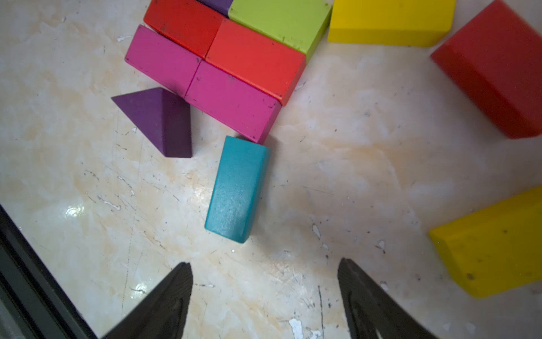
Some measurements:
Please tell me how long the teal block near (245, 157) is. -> 6.1cm
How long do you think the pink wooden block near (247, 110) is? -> 6.3cm
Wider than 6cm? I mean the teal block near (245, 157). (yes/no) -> no
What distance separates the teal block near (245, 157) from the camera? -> 12.3cm
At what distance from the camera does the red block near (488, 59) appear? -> 9.6cm
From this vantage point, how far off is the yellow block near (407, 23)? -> 10.3cm
